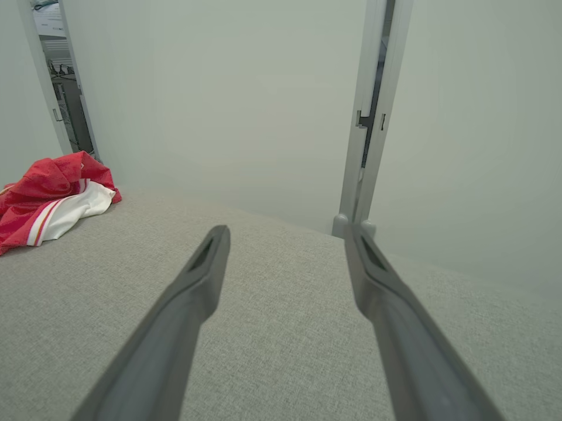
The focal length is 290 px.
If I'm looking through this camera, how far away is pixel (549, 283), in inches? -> Around 23.9 in.
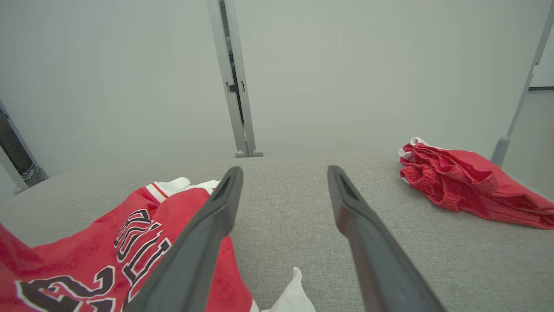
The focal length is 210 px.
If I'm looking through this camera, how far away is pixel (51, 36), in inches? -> Around 27.5 in.
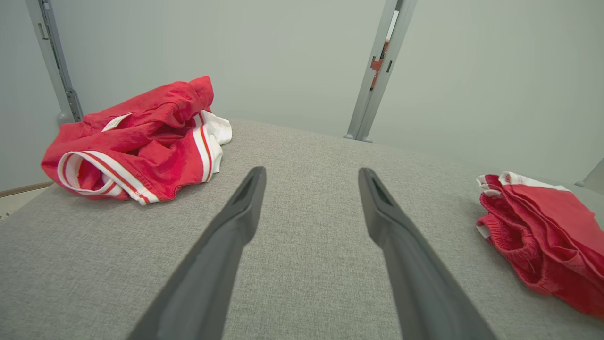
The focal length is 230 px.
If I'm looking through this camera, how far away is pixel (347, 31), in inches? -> Around 25.7 in.
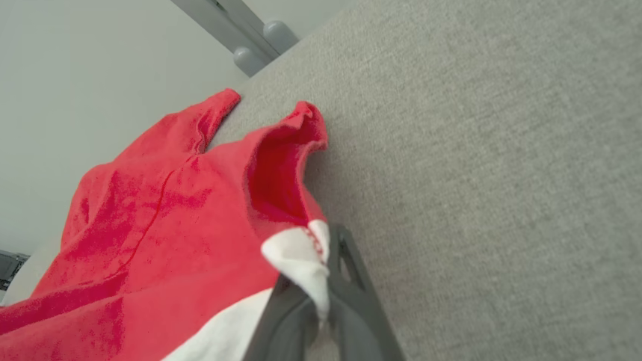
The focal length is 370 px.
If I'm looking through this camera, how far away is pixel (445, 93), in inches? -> Around 6.8 in.
